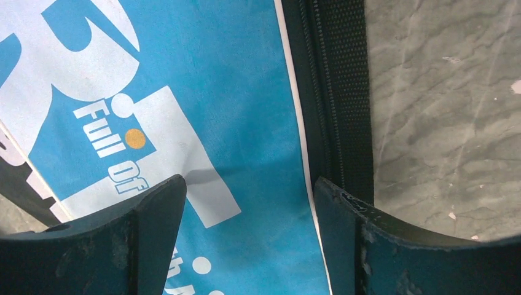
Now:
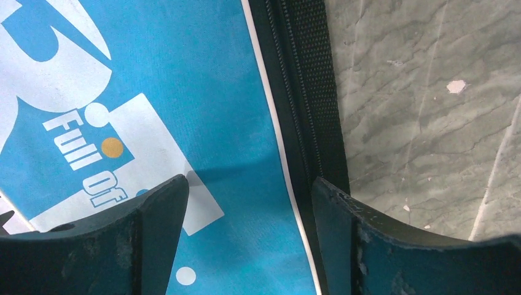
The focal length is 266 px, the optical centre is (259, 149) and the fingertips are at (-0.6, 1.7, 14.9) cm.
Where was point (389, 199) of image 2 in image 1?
[433, 205]
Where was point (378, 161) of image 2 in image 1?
[423, 164]
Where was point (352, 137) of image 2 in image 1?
[396, 138]
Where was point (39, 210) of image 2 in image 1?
[69, 192]
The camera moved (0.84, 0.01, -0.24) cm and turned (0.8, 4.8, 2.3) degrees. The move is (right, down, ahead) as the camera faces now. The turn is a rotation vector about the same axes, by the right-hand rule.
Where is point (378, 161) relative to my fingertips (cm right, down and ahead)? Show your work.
Same point in image 1: (423, 164)
Lens distortion: small, but the point shifts too little to triangulate reliably
Depth ≈ 14.2 cm
Right of the camera = (x − centre x) × depth ÷ focal length = (378 − 259) × 14.2 ÷ 266 = 6.4 cm
Down from the camera = (y − centre y) × depth ÷ focal length = (161 − 149) × 14.2 ÷ 266 = 0.6 cm
Offset = (right, down, depth) − fingertips = (6.4, 0.6, 14.2) − (-0.6, 1.7, 14.9) = (7.0, -1.1, -0.7) cm
If I closed now, would that point be between the fingertips? no
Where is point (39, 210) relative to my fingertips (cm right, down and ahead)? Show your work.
Same point in image 1: (69, 192)
Lens distortion: small
Corrected for the turn = (69, 192) rotated by (-0.8, -4.8, -2.3) degrees = (35, 207)
Parallax in x = 35 − 39 = -4 px, too small to triangulate
Depth ≈ 17.6 cm
Right of the camera ≈ -14.8 cm
Down from the camera ≈ 4.1 cm
Offset = (right, down, depth) − fingertips = (-14.8, 4.1, 17.6) − (-0.6, 1.7, 14.9) = (-14.2, 2.4, 2.7) cm
If I closed now, would that point be between the fingertips? no
